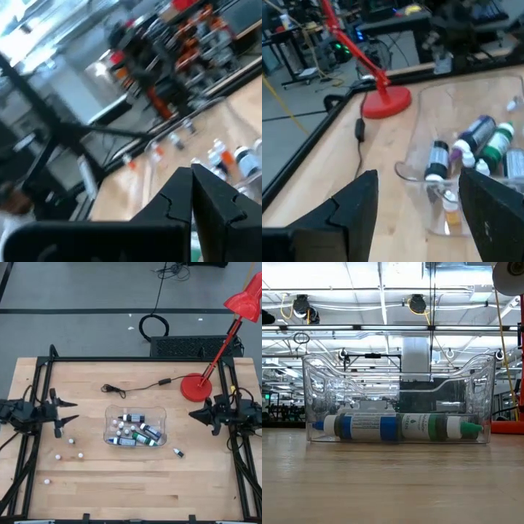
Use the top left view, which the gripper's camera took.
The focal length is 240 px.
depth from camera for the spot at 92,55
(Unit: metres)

4.183 metres

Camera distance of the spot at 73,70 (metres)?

4.301 metres

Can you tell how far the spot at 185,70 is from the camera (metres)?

2.269 metres

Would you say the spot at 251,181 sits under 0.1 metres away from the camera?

no

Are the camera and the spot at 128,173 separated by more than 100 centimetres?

no

